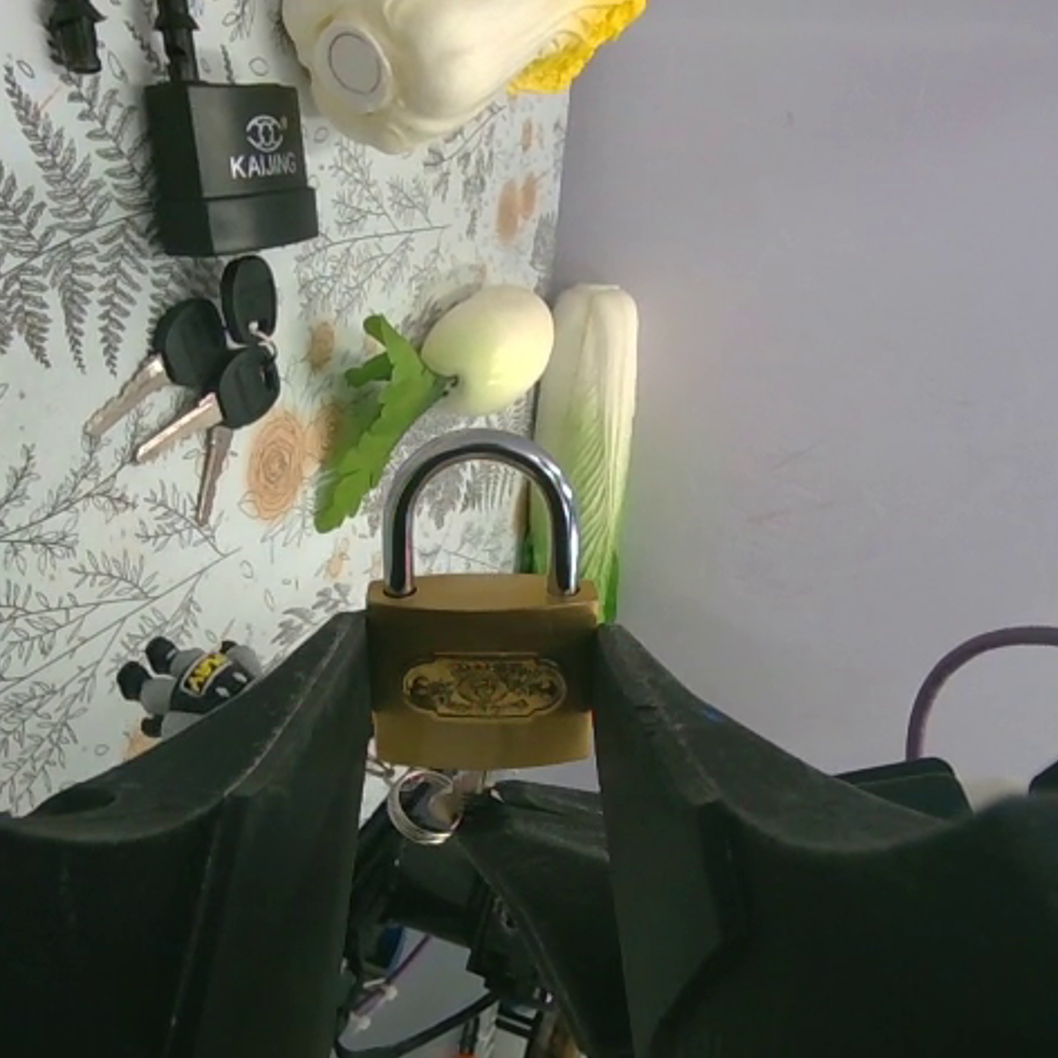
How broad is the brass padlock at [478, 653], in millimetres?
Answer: about 36 mm
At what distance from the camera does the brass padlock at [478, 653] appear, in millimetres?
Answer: about 136 mm
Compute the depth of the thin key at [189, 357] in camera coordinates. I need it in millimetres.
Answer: about 284 mm
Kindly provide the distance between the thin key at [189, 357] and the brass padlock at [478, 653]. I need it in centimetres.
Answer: about 19.1 cm
